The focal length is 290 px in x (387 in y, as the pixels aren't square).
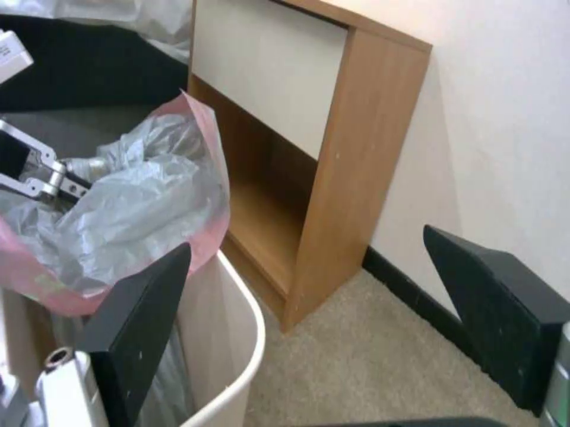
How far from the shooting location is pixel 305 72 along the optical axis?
0.436 metres

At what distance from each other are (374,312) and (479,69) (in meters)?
0.445

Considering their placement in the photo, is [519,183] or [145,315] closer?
[145,315]

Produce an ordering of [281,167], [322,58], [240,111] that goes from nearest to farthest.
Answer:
[322,58] → [240,111] → [281,167]

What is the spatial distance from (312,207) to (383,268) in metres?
0.383

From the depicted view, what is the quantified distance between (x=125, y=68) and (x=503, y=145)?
773 mm

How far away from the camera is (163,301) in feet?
0.322

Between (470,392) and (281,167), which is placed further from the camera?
(281,167)

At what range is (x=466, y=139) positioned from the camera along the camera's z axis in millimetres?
591

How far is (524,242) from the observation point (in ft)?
1.819

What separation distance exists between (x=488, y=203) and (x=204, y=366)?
58.7 centimetres

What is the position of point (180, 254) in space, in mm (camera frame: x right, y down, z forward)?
(-41, 12, 114)

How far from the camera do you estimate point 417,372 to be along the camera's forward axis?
23.23 inches

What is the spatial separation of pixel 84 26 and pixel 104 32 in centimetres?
3.6

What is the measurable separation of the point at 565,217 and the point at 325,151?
1.483 ft

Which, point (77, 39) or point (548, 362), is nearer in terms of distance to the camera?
point (548, 362)

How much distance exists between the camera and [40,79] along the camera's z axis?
516 millimetres

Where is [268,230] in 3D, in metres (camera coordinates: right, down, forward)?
(-0.039, 0.028, 0.690)

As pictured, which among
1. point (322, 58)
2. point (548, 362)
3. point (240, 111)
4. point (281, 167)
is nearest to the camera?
point (548, 362)

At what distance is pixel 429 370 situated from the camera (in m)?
0.602

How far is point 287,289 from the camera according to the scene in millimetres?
574

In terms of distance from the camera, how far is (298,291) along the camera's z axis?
0.547 meters

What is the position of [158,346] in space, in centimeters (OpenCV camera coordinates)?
(-4.1, 3.2, 9.4)
